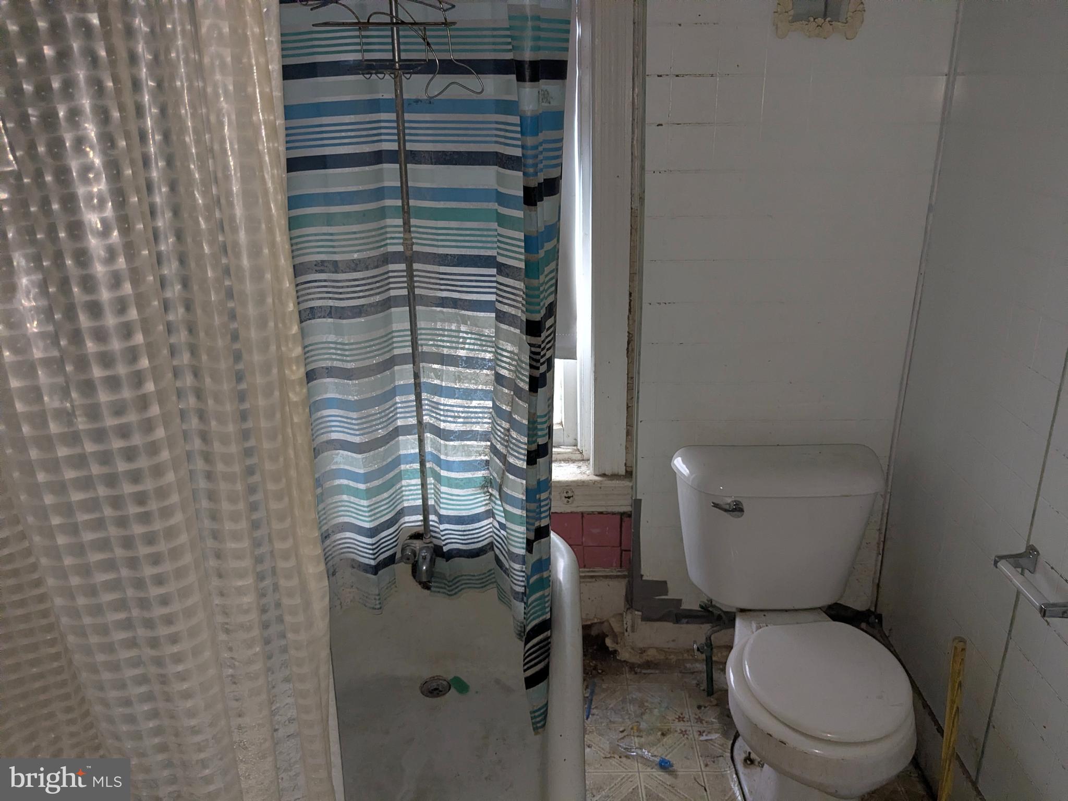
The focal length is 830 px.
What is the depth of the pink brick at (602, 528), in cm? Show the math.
Edges: (583, 530), (621, 530)
True size ≈ 10.5 cm
Size in pixels = 621 - 583 = 38 px
Distance from the camera = focal length * true size / size in pixels = 830 * 10.5 / 38 = 229.3 cm
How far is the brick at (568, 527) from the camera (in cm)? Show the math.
Edges: (569, 512), (569, 544)
True size ≈ 8.8 cm
Size in pixels = 544 - 512 = 32 px
Distance from the camera = focal length * true size / size in pixels = 830 * 8.8 / 32 = 228.3 cm
